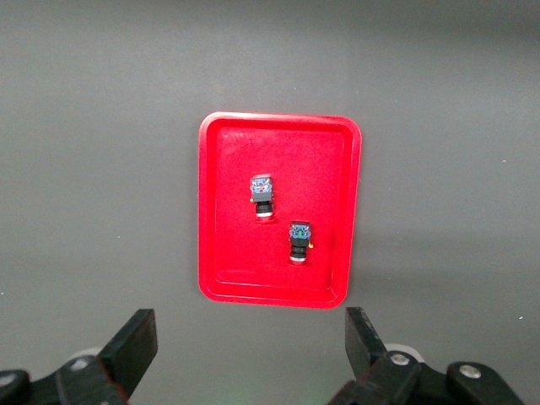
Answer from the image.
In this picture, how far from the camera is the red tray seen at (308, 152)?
22.0 inches
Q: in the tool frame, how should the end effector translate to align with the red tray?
Right 2.8 inches / up 4.7 inches
